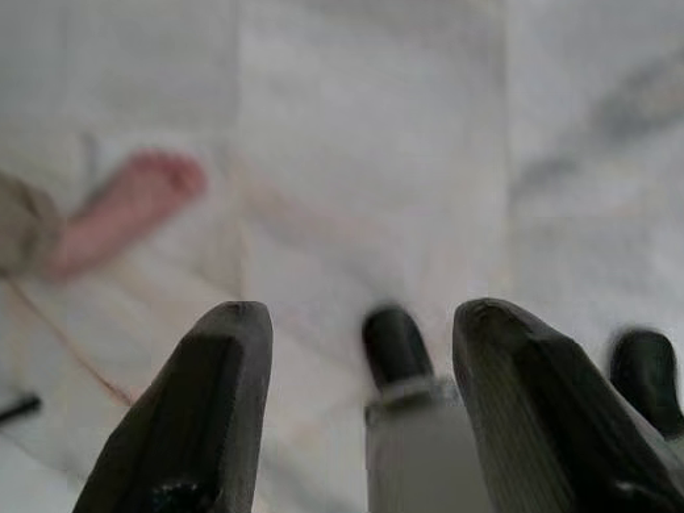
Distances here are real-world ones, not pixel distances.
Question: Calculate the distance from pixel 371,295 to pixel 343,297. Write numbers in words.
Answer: Three centimetres

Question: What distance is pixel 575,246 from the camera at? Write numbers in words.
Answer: Sixty-four centimetres

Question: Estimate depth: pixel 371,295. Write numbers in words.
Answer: Sixty-five centimetres

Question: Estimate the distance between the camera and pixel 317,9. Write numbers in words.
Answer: Sixty-seven centimetres

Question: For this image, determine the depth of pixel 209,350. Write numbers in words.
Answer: Seven centimetres

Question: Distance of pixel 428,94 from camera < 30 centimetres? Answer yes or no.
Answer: No

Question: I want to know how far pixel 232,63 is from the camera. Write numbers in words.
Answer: Sixty-eight centimetres

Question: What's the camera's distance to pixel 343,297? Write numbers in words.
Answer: Sixty-five centimetres

